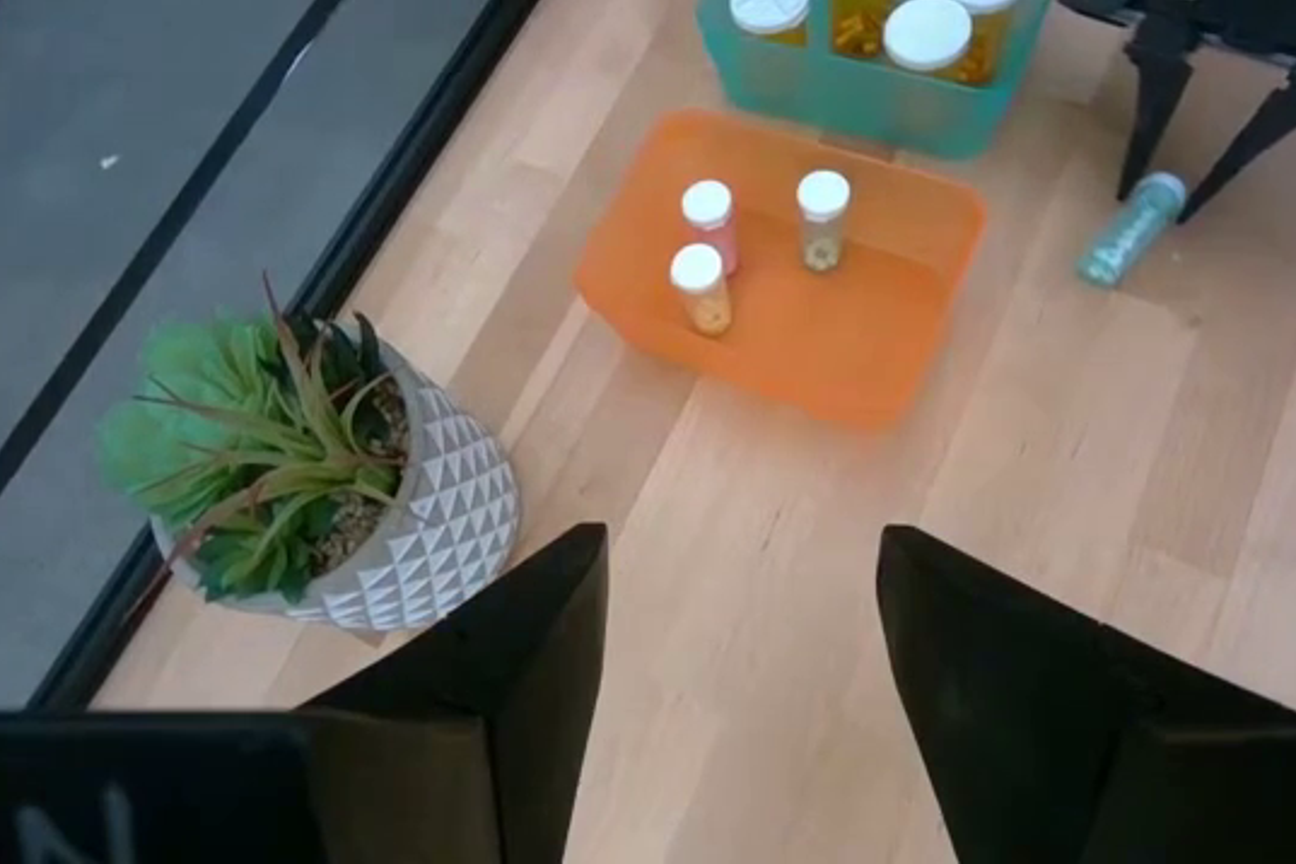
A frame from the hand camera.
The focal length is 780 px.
After mirroring the image left-to-right, is the potted plant seen at (307, 466) on the right or left side?
[A] left [B] right
[B] right
In which direction, leftward or rightward from the camera, would a sideways sweep of the round white cap seen at (708, 199) bring it into contact with the potted plant seen at (307, 466)?
[A] rightward [B] leftward
[B] leftward
With scissors working up from the picture's bottom, which of the round white cap seen at (708, 199) or the potted plant seen at (307, 466) do they reach first?
[A] the potted plant [B] the round white cap
[A] the potted plant
